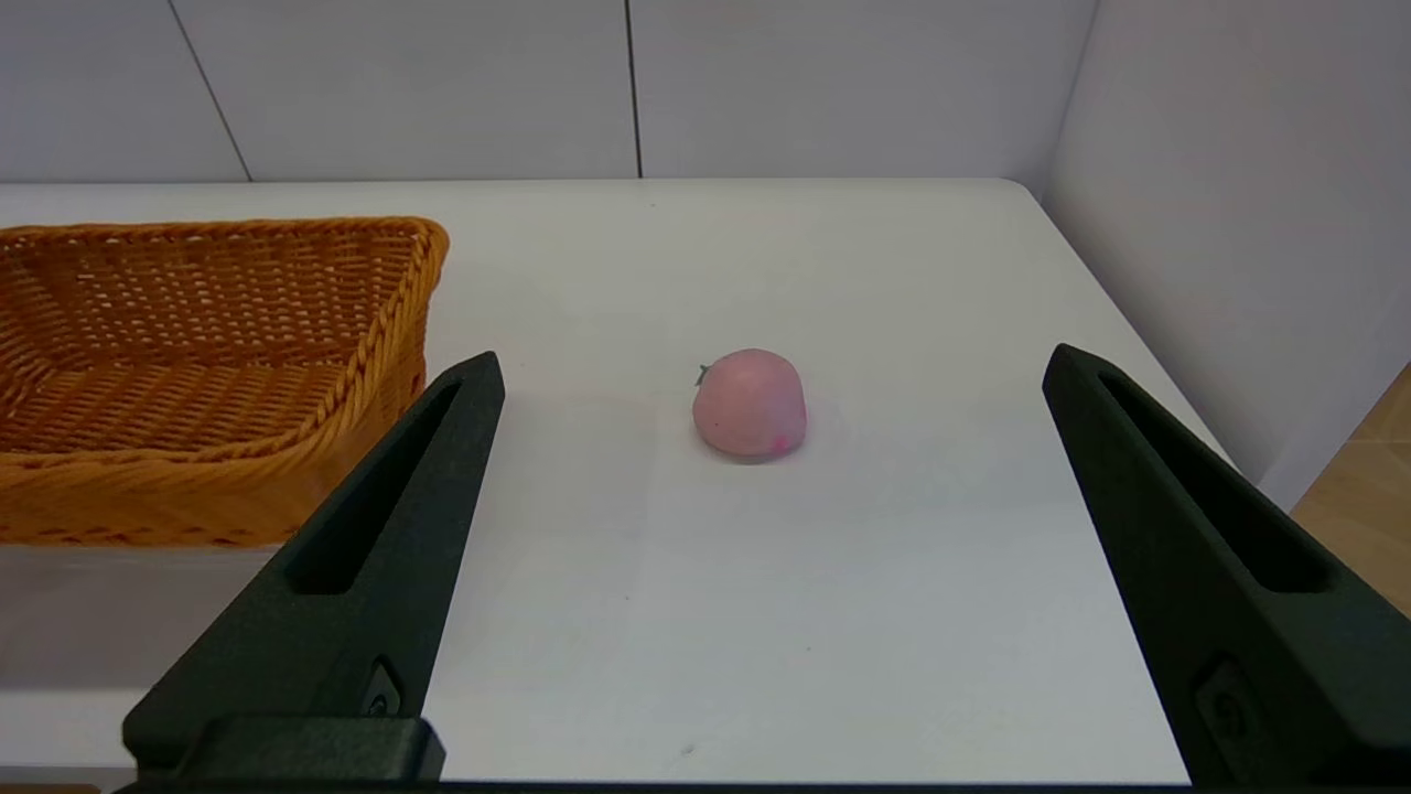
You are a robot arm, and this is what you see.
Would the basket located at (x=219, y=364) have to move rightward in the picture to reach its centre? yes
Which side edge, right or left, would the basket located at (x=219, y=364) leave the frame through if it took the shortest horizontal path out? left
